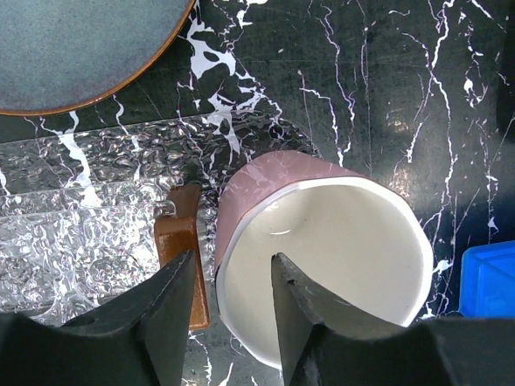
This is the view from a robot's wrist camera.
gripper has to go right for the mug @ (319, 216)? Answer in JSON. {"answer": true}
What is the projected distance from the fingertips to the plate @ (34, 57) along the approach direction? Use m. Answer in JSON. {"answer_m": 0.107}
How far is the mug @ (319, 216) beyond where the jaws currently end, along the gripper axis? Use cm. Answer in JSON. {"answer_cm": 5.9}
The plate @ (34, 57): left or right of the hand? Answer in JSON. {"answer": "left"}
